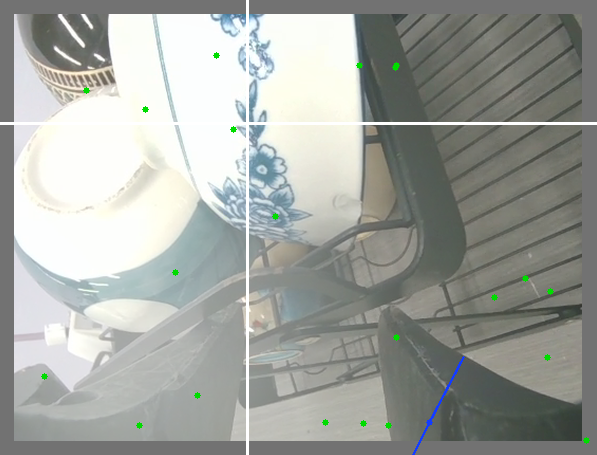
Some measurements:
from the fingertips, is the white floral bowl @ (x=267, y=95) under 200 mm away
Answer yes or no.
Yes.
